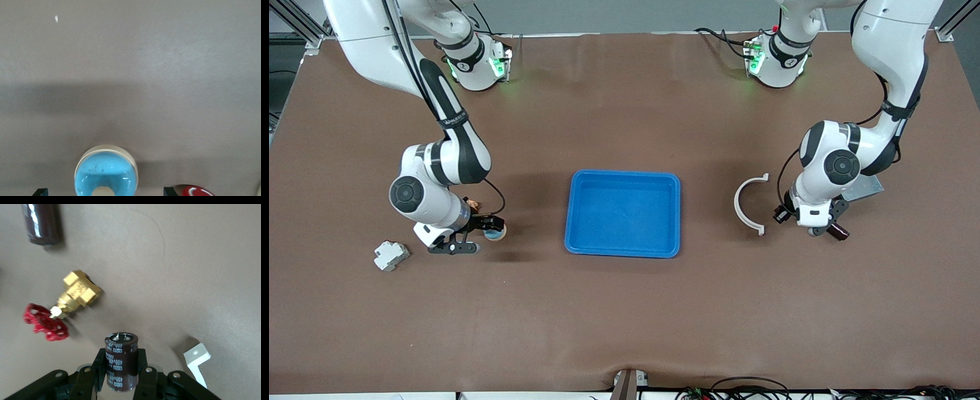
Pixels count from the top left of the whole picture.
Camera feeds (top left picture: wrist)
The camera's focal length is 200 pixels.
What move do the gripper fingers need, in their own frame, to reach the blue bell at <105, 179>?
left: 0.0 centimeters, up: 0.8 centimeters, forward: 0.6 centimeters

